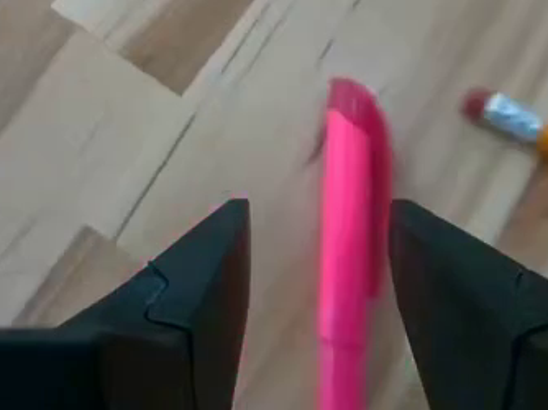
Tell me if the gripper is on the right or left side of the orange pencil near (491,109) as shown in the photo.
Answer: Left.
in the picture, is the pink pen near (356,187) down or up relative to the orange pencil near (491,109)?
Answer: Down.
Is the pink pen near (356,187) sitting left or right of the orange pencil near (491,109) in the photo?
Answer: Left.
